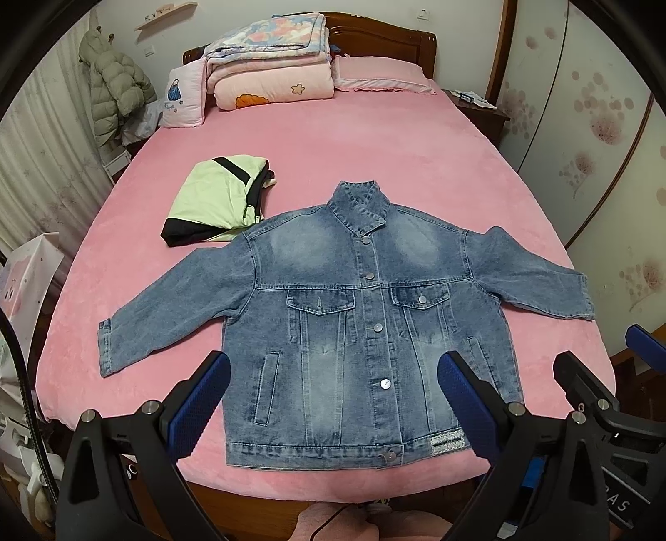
> Give the pixel coordinates of a folded green garment.
(x=212, y=200)
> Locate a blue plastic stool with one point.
Not in this picture
> Do you see a denim jacket anywhere?
Yes
